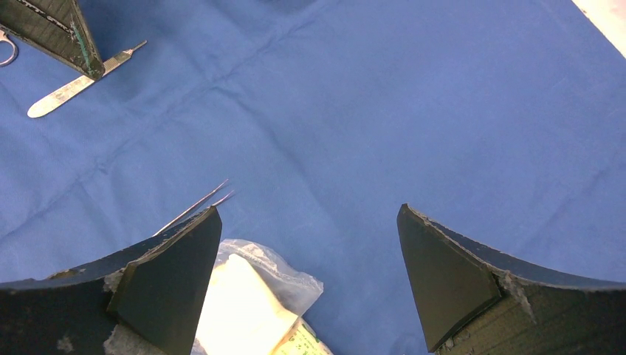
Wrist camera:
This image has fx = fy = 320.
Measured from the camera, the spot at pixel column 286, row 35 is 32.8 centimetres away.
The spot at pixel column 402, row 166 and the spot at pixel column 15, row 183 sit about 34.9 centimetres from each other.
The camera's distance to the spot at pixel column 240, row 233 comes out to 28.8 centimetres.
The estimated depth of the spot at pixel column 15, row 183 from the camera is 27.1 centimetres.
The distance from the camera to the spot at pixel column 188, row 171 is 29.1 centimetres.
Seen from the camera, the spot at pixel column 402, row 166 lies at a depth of 32.1 centimetres.
